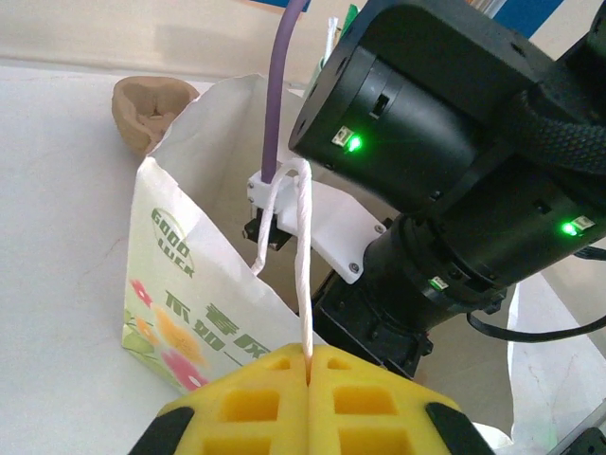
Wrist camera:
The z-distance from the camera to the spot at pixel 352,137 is 12 centimeters.
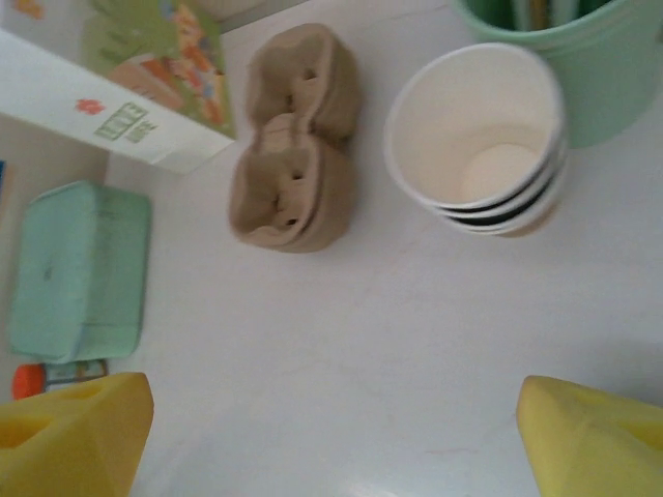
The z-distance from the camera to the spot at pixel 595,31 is 19 centimeters.
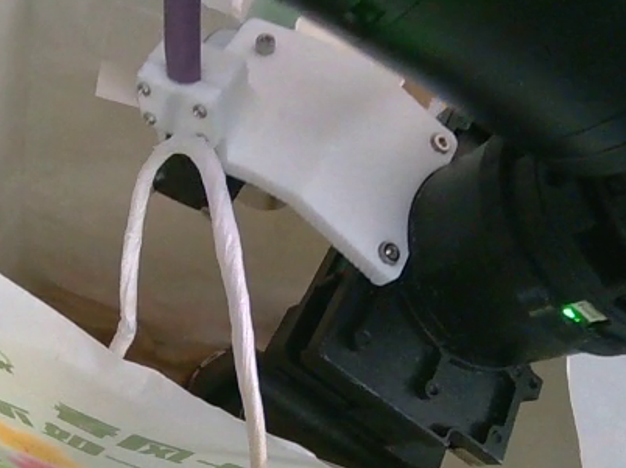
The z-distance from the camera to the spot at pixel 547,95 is 8 centimeters.
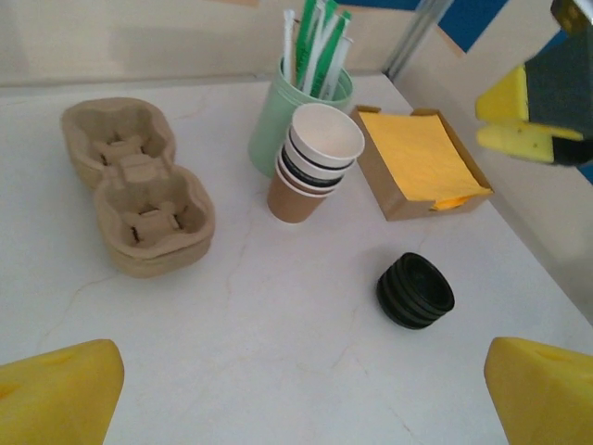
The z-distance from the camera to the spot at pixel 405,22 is 79 centimeters.
